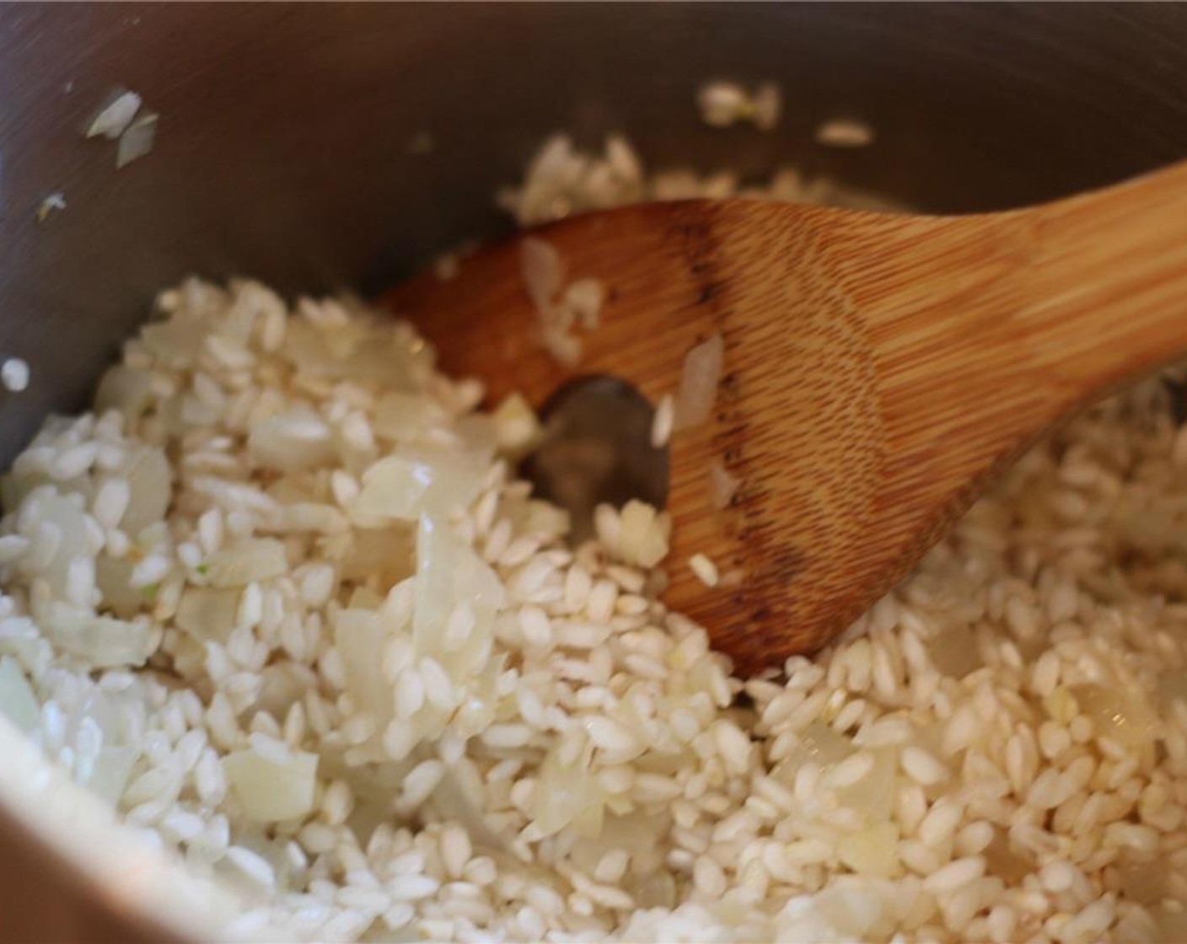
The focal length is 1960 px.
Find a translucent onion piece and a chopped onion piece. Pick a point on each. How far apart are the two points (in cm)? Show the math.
Translucent onion piece: at (272, 784), depth ≈ 21.3 cm
Chopped onion piece: at (421, 484), depth ≈ 22.9 cm
Difference across the image ≈ 3.6 cm
Depth difference = 22.9 − 21.3 = 1.6 cm
Total distance = √(difference across the image² + depth difference²) = √(3.6² + 1.6²) = 3.9 cm
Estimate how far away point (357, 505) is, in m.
0.228
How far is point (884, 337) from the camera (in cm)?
21.1
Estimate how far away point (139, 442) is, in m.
0.234
